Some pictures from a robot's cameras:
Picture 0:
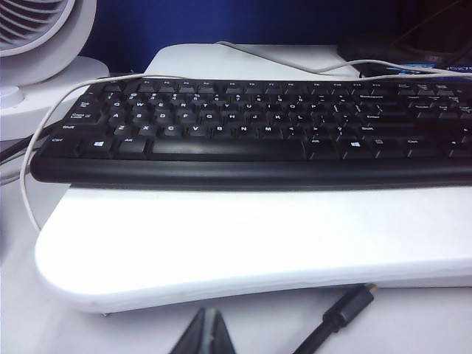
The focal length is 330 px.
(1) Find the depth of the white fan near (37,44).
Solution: approximately 14.6 in
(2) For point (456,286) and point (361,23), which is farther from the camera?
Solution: point (361,23)
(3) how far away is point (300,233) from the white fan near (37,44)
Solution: approximately 14.2 in
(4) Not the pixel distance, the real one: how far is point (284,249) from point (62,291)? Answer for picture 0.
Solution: approximately 4.6 in
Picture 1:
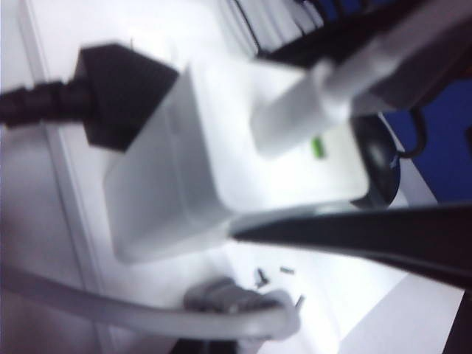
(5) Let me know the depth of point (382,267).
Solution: approximately 8.9 in
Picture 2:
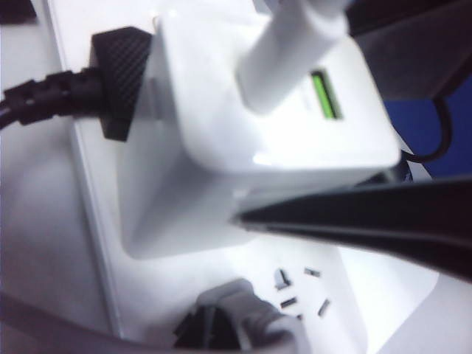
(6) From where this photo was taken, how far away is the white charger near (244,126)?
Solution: approximately 2.2 in
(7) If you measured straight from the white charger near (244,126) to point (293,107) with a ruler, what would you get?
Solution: approximately 0.5 in
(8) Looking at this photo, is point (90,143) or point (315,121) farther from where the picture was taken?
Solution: point (90,143)
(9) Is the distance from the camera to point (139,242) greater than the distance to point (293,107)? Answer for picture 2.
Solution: yes
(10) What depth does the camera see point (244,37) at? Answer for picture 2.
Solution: approximately 2.5 in
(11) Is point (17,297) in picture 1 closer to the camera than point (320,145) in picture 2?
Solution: no
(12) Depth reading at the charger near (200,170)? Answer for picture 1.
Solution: approximately 2.3 in
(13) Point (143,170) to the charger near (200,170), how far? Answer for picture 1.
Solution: approximately 1.1 in
